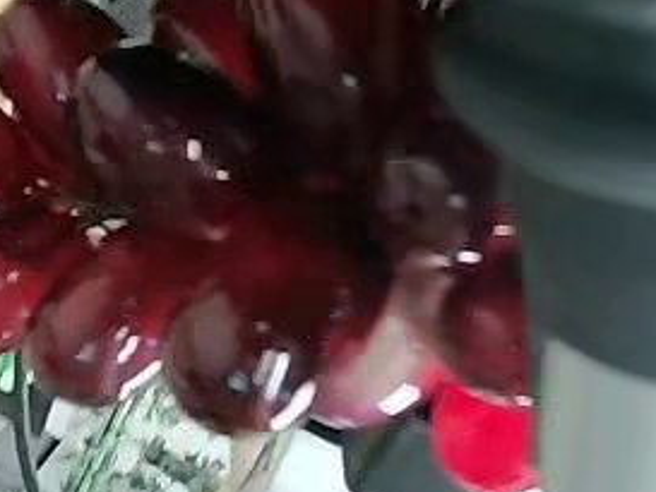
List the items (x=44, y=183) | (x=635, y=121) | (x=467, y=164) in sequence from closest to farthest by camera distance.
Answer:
1. (x=635, y=121)
2. (x=467, y=164)
3. (x=44, y=183)

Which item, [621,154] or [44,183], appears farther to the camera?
[44,183]

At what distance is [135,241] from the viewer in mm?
116

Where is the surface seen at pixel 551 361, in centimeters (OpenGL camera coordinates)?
(2.1, -1.1, -7.4)

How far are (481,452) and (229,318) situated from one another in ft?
0.169

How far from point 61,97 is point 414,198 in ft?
0.197

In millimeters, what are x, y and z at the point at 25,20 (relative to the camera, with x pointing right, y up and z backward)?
(-50, 37, -124)

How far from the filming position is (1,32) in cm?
12.5

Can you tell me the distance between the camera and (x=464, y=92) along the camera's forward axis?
2.55 inches

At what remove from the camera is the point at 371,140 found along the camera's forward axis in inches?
4.15

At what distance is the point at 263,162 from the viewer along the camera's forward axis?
0.111 meters

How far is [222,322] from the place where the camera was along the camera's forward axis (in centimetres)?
10.2

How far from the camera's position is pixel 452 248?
0.332 feet

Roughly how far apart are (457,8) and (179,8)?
0.201 feet

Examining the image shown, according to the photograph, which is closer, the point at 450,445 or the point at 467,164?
the point at 467,164

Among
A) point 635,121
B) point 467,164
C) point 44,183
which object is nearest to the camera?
point 635,121

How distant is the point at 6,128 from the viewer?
11.8 centimetres

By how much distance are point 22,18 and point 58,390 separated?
6.2cm

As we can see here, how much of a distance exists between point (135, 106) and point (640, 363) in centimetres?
7.4

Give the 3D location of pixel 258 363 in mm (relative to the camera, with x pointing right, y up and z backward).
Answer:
(-10, -16, -99)

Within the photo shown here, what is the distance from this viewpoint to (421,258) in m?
0.104
